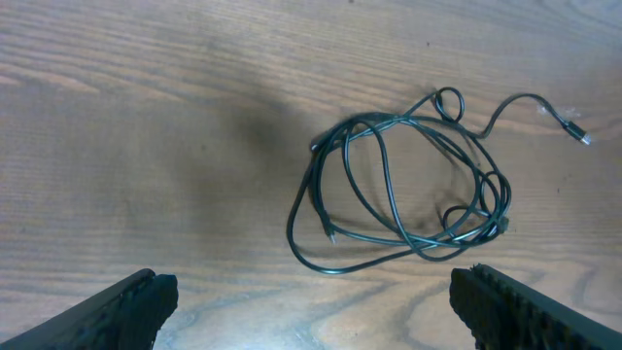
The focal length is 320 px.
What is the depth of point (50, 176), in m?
0.258
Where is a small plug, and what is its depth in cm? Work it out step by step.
Pixel: (577, 132)
Endpoints: (566, 124), (590, 142)
Size in the image = √((590 - 566)² + (142 - 124)²) = 30 px
Physical size ≈ 4.5 cm
Distance = focal length × physical size / size in the image = 320 × 4.5 / 30 = 48.0 cm
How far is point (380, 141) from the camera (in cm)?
34.0
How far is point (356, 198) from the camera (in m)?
0.327
